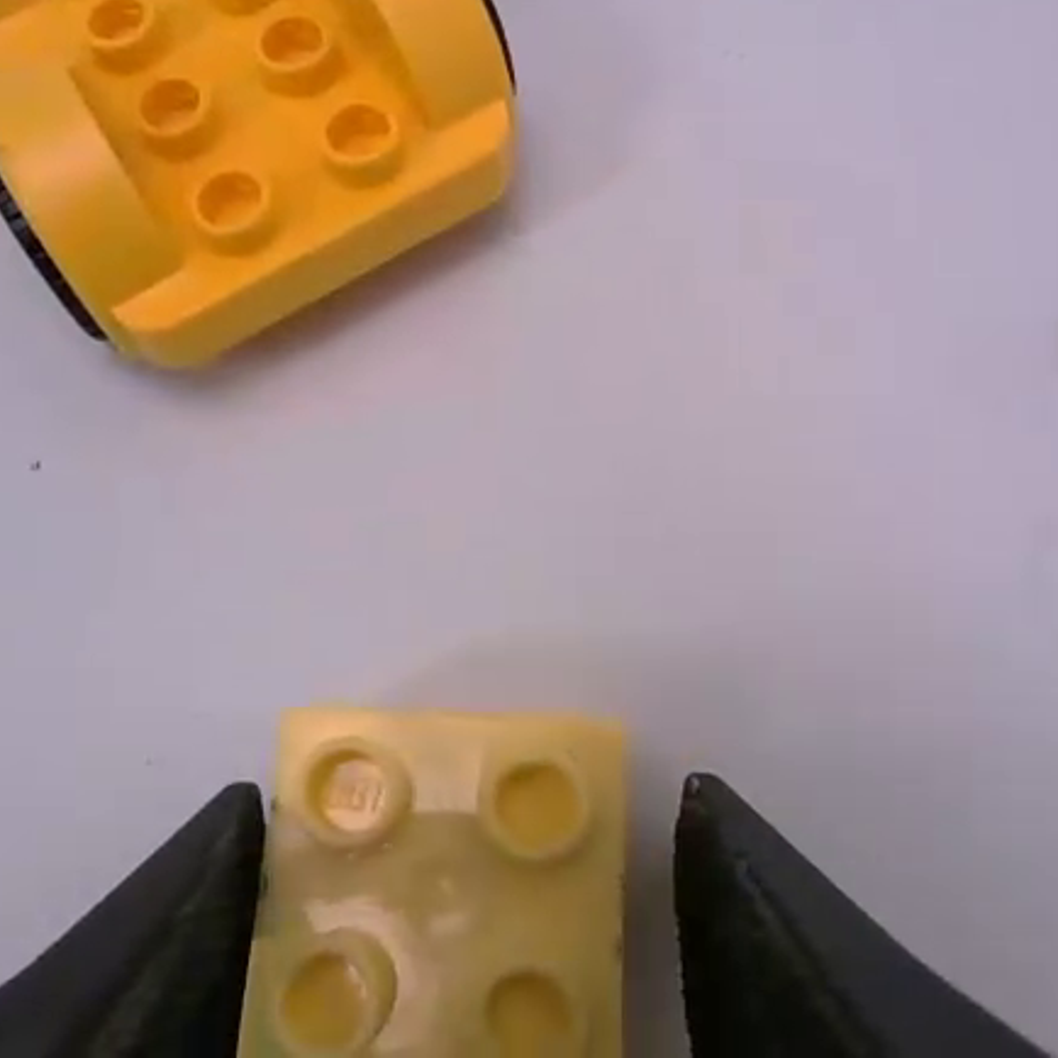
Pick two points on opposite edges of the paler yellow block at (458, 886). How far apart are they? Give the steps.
True size ≈ 3.0 cm
Edges: (265, 882), (621, 891)
Apparent size = √((621 − 265)² + (891 − 882)²) = 356 px
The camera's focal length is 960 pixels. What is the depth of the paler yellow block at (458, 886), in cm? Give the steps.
Distance from the camera = focal length × true size ÷ apparent size = 960 × 3.0 ÷ 356 = 8.1 cm
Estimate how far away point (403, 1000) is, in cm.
7.9
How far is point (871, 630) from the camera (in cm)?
10.5
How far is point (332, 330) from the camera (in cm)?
12.4
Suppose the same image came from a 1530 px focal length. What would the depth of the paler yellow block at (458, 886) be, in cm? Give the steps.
Distance from the camera = focal length × true size ÷ apparent size = 1530 × 3.0 ÷ 356 = 12.9 cm
